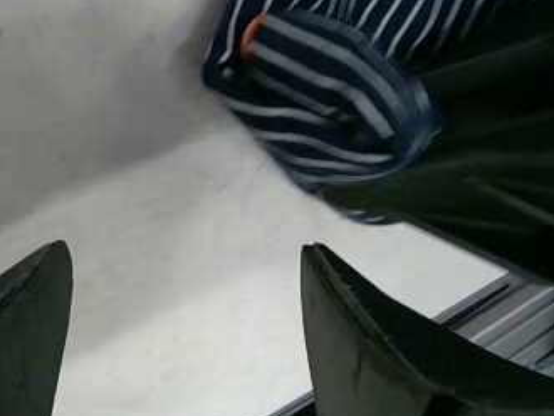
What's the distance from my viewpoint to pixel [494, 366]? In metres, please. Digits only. 0.084
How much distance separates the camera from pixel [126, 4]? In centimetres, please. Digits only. 14.9
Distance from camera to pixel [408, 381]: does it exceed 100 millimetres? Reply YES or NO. NO.
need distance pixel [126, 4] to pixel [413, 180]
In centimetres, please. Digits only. 8.4
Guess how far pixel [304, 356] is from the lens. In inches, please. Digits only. 10.6
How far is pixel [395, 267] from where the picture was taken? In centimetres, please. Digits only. 28.1
